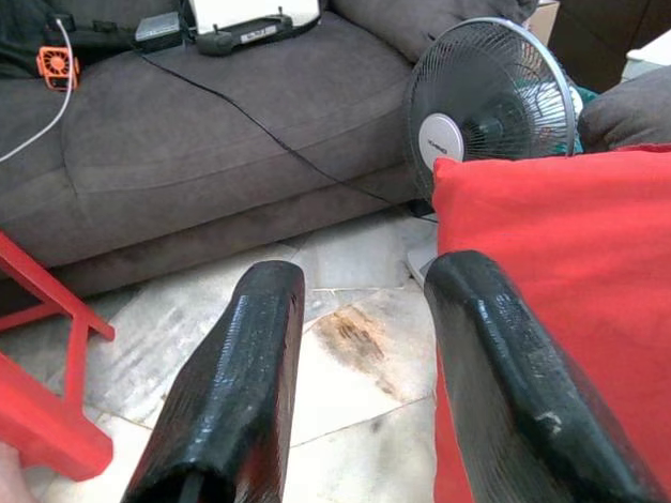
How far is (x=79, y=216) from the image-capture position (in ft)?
2.440

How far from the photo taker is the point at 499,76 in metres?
0.591

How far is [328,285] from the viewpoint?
3.234 ft

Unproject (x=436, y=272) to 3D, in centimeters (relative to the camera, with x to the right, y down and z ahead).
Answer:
(2.3, 0.5, 10.0)

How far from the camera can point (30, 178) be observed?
27.97 inches

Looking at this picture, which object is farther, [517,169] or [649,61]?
[649,61]

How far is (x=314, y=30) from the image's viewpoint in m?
0.925

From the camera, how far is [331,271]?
101.6 centimetres

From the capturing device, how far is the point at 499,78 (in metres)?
0.592

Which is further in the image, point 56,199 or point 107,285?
point 107,285

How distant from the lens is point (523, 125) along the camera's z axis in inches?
24.82

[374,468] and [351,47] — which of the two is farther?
[351,47]

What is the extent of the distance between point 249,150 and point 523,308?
2.484 feet

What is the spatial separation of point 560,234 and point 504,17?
61.7cm

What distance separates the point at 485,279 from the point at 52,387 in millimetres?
1002

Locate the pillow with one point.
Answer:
[569, 242]

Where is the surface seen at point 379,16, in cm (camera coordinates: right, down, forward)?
(9.0, -48.0, 88.8)

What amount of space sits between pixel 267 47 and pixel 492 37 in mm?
450
